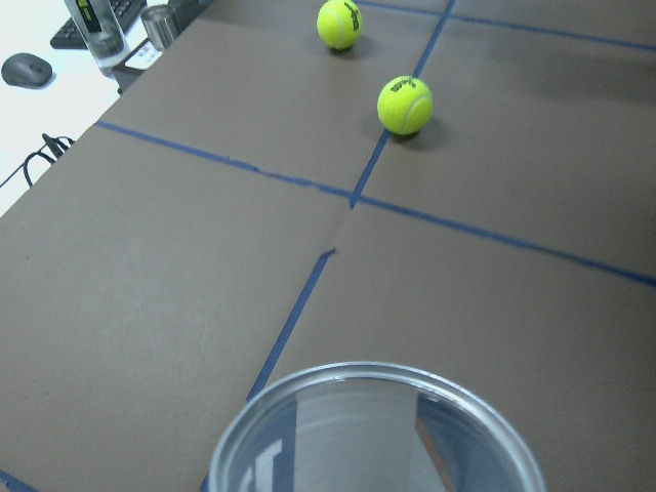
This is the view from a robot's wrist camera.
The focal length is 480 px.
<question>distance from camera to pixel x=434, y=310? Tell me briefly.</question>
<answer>Somewhere near 47.2 cm.</answer>
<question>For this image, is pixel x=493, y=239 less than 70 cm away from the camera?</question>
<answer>yes</answer>
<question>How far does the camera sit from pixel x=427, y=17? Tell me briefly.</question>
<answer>77.9 cm.</answer>
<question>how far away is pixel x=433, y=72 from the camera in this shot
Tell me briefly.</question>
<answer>Roughly 69.8 cm from the viewpoint.</answer>
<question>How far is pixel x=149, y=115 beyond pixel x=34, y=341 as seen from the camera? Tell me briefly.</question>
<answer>It's 20.3 cm farther away.</answer>
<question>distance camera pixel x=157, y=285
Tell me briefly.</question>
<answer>51.4 cm.</answer>
